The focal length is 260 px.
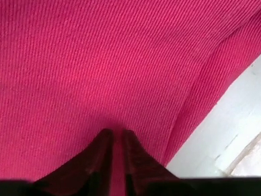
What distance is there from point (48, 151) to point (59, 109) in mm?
26

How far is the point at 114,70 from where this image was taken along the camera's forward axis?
133mm

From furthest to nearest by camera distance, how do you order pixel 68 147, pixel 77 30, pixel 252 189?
1. pixel 68 147
2. pixel 77 30
3. pixel 252 189

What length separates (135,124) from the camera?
145mm

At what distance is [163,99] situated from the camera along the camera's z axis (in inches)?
5.62

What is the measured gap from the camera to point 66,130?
14.1 cm

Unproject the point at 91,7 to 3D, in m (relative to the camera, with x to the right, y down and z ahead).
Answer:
(-0.018, -0.041, 0.121)

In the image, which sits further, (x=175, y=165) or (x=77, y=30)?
(x=175, y=165)

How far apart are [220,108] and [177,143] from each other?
1.38 inches

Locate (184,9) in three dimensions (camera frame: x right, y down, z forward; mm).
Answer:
(25, -41, 125)

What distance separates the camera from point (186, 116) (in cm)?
15.1

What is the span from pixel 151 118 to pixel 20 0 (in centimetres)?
8.6

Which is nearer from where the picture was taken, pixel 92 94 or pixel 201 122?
pixel 92 94

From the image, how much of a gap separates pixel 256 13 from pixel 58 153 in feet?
0.42

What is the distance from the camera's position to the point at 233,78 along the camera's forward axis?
0.473ft

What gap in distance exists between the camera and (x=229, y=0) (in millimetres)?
124

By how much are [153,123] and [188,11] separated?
6.1 cm

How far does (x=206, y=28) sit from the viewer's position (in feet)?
0.43

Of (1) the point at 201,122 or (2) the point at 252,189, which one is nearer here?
(2) the point at 252,189

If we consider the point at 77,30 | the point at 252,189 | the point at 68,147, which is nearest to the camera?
the point at 252,189

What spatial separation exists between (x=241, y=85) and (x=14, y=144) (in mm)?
135

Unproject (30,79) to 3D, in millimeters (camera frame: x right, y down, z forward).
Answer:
(-49, -9, 129)

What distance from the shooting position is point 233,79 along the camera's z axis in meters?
0.14
